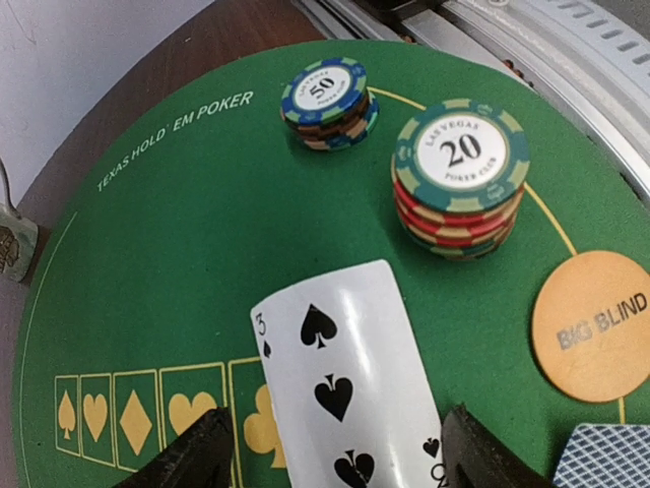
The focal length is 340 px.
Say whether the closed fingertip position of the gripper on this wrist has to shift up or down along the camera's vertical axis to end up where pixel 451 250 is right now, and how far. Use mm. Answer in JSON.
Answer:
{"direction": "up", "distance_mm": 53}

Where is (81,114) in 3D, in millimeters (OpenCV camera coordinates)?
(-385, -213, 392)

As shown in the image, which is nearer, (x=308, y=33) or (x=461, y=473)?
(x=461, y=473)

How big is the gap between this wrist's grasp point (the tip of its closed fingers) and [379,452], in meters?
0.016

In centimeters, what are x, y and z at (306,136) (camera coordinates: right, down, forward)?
(-1.2, -5.0, 14.1)

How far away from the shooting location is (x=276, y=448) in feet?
0.370

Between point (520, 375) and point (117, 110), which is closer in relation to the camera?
point (520, 375)

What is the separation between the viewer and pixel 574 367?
3.25 inches

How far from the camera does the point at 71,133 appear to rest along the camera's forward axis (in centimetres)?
35.7

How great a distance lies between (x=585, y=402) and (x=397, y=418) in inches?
2.37

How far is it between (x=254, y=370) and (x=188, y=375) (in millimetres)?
38

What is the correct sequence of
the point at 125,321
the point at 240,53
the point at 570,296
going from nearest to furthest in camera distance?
the point at 570,296, the point at 125,321, the point at 240,53

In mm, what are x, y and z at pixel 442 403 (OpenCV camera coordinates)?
(34, 47, 99)

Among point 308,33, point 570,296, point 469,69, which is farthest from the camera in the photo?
point 308,33

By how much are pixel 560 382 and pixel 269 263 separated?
0.386 ft

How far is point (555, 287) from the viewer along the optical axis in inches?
3.65

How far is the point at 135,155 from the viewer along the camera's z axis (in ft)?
0.751

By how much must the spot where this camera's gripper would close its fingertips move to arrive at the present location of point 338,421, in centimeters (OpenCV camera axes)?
(0.0, 0.1, 0.8)

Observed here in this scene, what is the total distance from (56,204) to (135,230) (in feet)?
0.686

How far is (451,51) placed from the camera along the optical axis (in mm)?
148

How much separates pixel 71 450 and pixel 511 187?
282 mm

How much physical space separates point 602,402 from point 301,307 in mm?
107

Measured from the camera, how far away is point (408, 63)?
152 millimetres

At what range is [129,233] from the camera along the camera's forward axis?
0.195m

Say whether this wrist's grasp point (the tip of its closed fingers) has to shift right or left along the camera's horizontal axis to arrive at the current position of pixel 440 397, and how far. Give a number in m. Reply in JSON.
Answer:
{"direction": "right", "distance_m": 0.033}

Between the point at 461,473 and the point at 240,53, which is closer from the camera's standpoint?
the point at 461,473

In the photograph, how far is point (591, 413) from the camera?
7.7 cm
